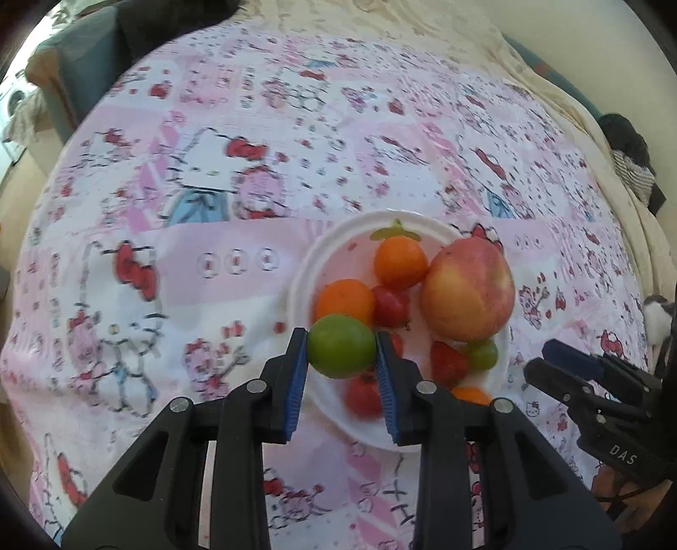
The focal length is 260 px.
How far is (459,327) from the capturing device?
6.72 inches

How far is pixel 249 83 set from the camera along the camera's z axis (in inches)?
10.59

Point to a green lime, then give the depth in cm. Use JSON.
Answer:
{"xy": [341, 346], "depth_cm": 10.5}

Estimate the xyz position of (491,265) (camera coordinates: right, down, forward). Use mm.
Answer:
(112, -5, 170)

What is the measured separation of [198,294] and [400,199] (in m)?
0.196

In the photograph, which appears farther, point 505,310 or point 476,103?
point 476,103

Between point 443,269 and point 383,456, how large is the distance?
145mm

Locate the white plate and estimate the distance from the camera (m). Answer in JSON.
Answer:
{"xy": [303, 292], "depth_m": 0.177}

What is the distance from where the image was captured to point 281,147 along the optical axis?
0.235 meters

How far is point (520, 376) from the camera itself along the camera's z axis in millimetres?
198

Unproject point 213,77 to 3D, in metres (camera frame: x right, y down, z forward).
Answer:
(-0.173, -0.266, 0.251)

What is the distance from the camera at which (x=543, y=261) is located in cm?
25.4

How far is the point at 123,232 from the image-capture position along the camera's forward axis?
0.482ft

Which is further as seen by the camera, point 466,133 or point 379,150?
point 466,133

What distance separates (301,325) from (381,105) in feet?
1.046

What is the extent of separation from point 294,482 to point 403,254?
0.599 ft

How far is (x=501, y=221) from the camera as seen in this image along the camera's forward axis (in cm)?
26.1

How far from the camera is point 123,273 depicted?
0.470ft

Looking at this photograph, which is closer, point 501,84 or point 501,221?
point 501,221
